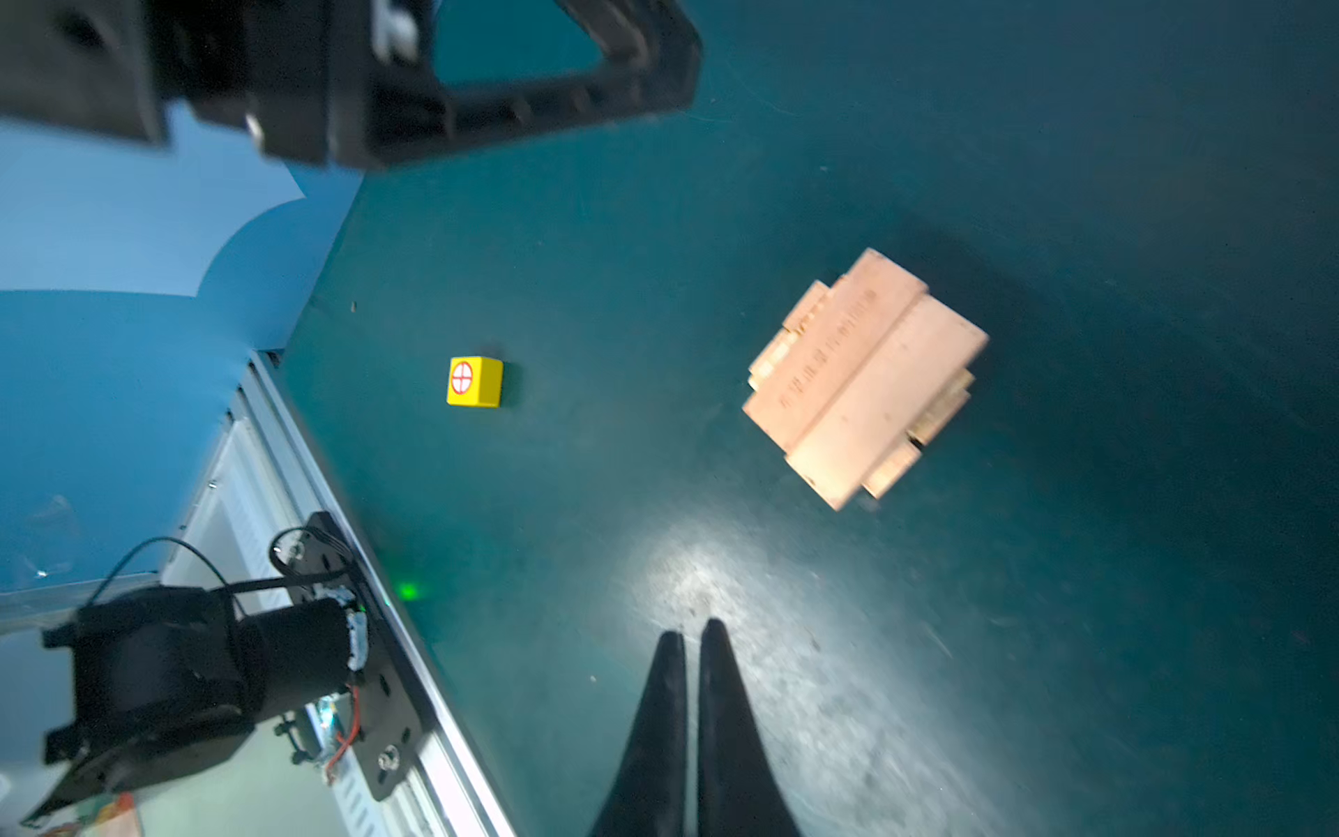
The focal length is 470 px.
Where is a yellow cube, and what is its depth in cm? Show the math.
Location: (476, 373)
Opposite edges: (448, 379), (500, 383)
Apparent size = √((500 - 448)² + (383 - 379)²) = 52 px
Actual size ≈ 3.4 cm
Distance = focal length × actual size / apparent size = 470 × 3.4 / 52 = 30.7 cm
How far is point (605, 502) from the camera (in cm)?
26.6
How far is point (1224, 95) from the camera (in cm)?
16.5
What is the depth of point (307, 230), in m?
0.46
